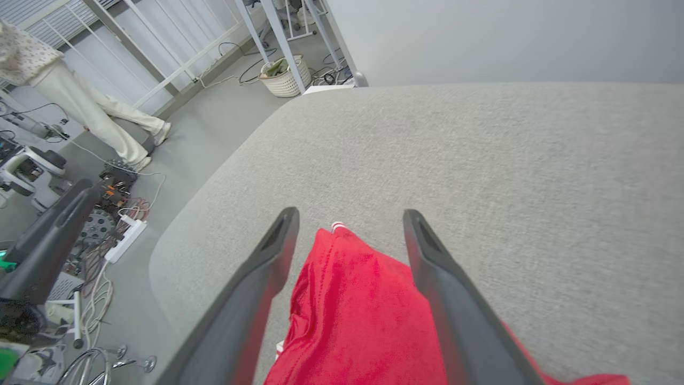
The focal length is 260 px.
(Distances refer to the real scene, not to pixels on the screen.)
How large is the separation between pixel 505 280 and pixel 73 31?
3448 mm

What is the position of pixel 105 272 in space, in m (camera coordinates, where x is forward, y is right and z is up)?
(1.530, -1.427, -0.495)

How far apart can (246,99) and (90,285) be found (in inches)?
64.76

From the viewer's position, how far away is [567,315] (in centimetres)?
16.6

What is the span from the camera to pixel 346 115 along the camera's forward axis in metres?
0.450

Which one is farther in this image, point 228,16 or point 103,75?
point 228,16

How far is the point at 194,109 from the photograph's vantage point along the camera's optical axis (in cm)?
277.0

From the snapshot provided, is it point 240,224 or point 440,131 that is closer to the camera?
point 440,131

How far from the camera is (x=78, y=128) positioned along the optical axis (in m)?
2.103

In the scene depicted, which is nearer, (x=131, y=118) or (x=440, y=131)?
(x=440, y=131)

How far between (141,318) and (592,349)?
1.513 meters

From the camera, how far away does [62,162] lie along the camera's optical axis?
1.880 m

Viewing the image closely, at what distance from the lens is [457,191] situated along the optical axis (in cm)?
25.8

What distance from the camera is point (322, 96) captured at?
0.568 metres

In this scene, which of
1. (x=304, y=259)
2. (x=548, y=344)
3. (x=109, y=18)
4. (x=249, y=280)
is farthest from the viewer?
(x=109, y=18)

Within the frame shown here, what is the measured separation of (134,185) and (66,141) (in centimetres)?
61.6

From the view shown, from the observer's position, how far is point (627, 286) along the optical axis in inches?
6.28

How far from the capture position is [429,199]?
0.267 meters

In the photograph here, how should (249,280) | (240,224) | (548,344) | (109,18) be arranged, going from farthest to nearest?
(109,18), (240,224), (548,344), (249,280)

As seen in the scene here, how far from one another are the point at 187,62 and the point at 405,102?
3.149m

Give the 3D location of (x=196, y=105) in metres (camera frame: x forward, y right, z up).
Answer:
(2.826, -1.576, 0.923)

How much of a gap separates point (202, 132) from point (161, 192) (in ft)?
2.043

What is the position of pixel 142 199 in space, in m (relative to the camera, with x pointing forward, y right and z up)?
(1.977, -1.525, -0.067)
